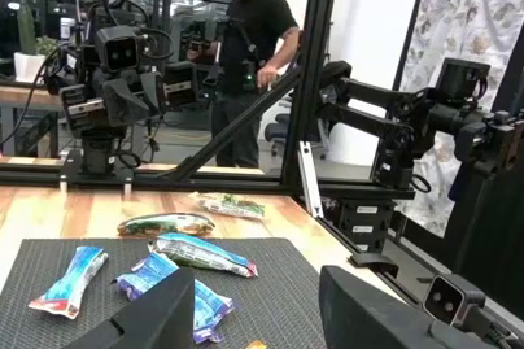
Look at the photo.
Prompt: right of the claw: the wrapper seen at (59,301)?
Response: Nope

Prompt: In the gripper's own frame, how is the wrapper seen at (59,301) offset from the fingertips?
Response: Left by 0.161 metres; down by 0.151 metres; forward by 0.237 metres

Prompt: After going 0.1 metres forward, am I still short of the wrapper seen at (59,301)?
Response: Yep

